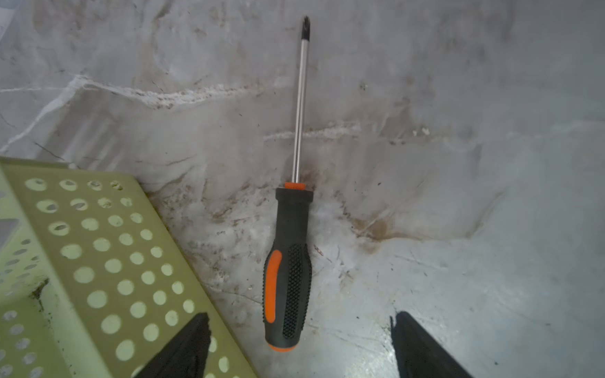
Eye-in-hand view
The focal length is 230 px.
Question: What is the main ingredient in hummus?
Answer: Chickpeas

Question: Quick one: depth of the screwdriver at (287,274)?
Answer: 139 millimeters

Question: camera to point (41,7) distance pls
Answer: 229 millimeters

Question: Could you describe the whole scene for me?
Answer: A screwdriver with a black and orange handle lies on a grey, marble-like surface with white and brownish veins. A yellow-green plastic basket full of holes is at the left, and two dark gripper tips show at the bottom edge.

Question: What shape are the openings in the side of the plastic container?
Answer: They are round or slightly oval.

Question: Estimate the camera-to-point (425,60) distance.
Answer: 140 millimeters

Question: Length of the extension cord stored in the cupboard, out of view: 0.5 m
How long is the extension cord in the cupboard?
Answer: 0.5 m

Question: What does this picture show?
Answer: It shows a screwdriver lying on a marbled grey surface beside a perforated yellow-green basket.

